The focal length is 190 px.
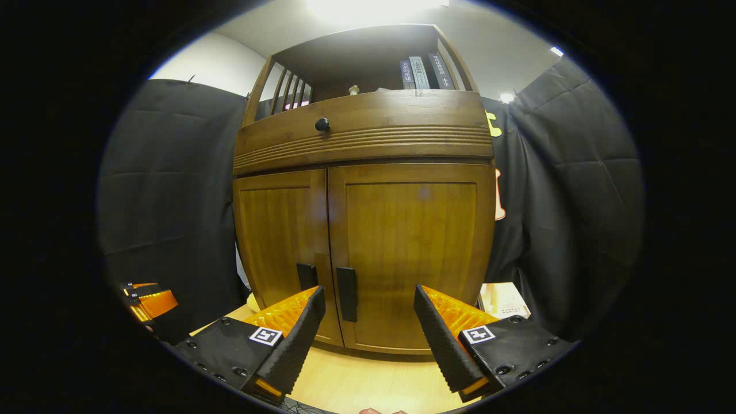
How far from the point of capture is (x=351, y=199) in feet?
0.957

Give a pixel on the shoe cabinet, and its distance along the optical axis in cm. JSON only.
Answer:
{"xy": [368, 230], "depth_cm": 29.1}

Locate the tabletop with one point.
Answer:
[368,382]

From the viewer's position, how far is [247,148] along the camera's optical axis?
344mm

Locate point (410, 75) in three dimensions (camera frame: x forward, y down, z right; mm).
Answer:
(361, -423, 114)

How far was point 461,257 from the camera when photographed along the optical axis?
0.836ft

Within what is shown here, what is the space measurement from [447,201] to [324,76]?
2.516 feet

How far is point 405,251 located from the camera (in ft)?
0.918

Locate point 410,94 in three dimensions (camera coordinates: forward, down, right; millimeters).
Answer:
(245, -222, 70)

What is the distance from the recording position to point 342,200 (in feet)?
0.969

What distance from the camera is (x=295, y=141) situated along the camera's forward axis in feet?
1.009

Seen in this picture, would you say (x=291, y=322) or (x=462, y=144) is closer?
(x=291, y=322)

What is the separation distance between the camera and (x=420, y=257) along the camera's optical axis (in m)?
0.274

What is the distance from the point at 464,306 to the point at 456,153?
229 millimetres

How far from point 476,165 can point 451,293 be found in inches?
9.44

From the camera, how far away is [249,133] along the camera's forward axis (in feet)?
1.120

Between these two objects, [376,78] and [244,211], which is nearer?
[244,211]

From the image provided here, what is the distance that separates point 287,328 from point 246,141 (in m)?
0.456
